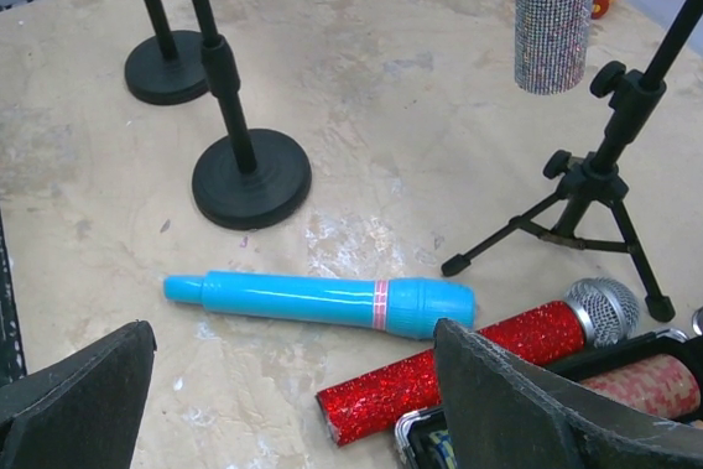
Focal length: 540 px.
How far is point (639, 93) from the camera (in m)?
0.299
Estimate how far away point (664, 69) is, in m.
0.286
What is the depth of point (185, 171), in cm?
51.3
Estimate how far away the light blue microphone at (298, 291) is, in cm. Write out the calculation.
True size ~ 22.4 cm
Edge pixels: (176, 275), (473, 315)
Size in the image = sqrt((473 - 176)**2 + (315 - 275)**2) = 300 px
Depth = focal length * true size / size in the image = 540 * 22.4 / 300 = 40.3 cm
